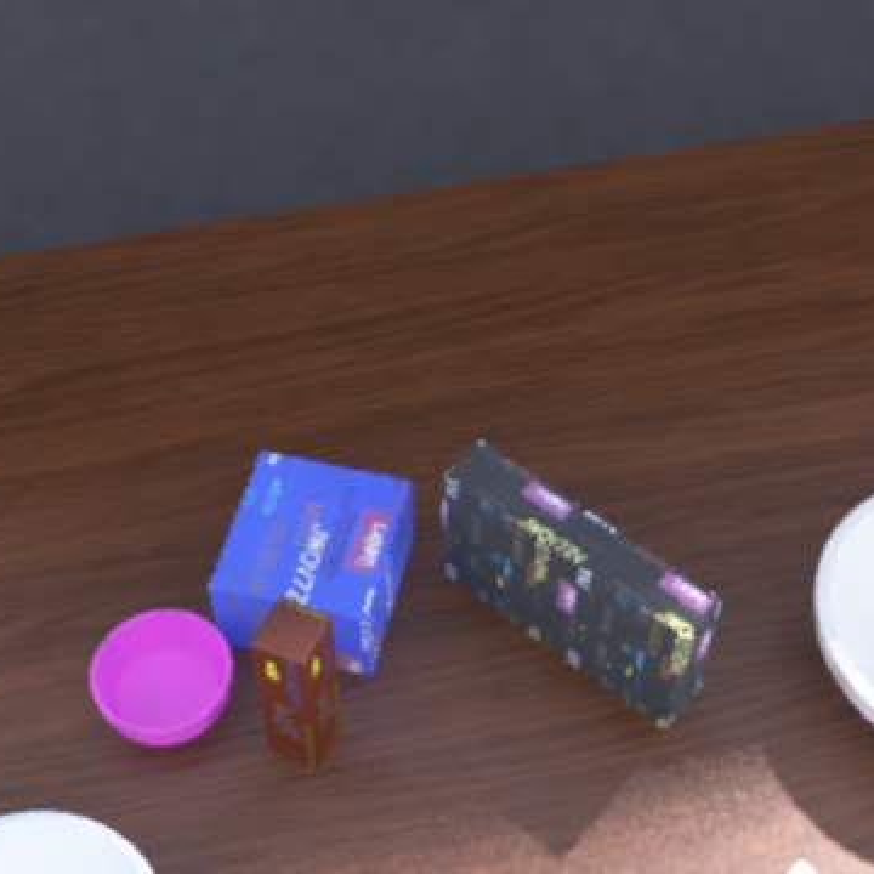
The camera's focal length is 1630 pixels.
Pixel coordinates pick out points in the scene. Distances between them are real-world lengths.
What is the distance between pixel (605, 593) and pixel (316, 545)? approx. 119 millimeters
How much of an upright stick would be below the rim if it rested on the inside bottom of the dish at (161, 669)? approx. 20 millimeters
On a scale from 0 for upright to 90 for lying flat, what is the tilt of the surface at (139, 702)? approx. 90°
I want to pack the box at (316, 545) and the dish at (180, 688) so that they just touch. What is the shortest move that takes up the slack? approx. 4 millimeters
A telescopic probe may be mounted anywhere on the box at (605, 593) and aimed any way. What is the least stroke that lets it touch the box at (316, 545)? approx. 17 millimeters
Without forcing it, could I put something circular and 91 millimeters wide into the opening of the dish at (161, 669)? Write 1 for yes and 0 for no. 0
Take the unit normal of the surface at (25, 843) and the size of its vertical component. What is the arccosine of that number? approx. 51°
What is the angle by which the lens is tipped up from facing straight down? approx. 38°
